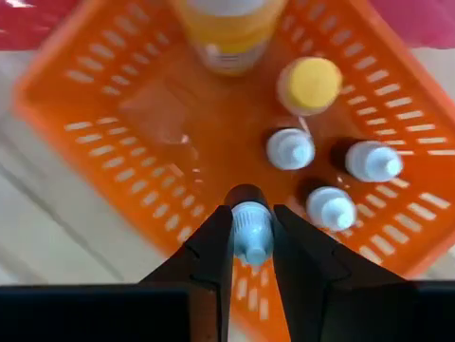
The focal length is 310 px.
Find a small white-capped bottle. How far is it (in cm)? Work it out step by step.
Position in the image: (374, 164)
Opposite edges: (345, 161), (401, 161)
Span in pixels = 401 − 345 = 56 px
Physical span ≈ 2.2 cm
Distance = focal length × physical span ÷ span in pixels = 310 × 2.2 ÷ 56 = 12.2 cm
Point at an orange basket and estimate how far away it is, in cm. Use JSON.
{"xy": [159, 126], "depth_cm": 16.4}
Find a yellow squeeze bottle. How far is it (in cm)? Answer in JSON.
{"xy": [228, 25], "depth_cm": 8.0}
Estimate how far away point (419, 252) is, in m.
0.116
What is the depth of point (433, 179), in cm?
13.2
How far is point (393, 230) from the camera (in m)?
0.132
